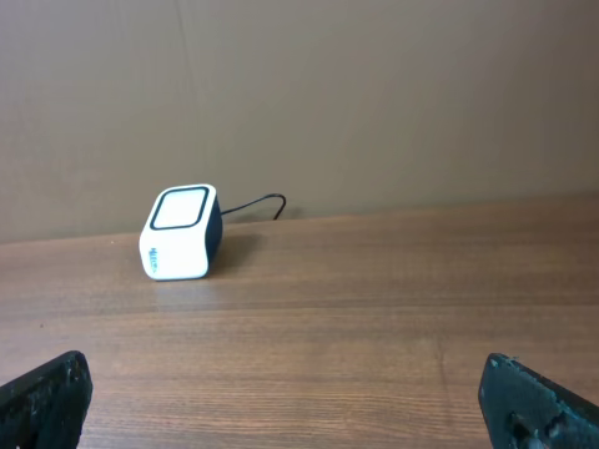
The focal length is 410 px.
What's the spatial distance between the spot at x=231, y=428 and the spot at x=246, y=205?
a. 402 mm b. 2324 mm c. 1295 mm d. 722 mm
a. 402 mm
what is distance of the spot at x=231, y=428 to the camera
a. 304 mm b. 178 mm c. 104 mm d. 61 mm
a. 304 mm
Give the depth of the spot at x=292, y=338 relative to the camera.
a. 388 mm b. 207 mm
a. 388 mm
Tell me the distance from the camera to the spot at x=246, y=205.
a. 659 mm b. 308 mm c. 144 mm
a. 659 mm
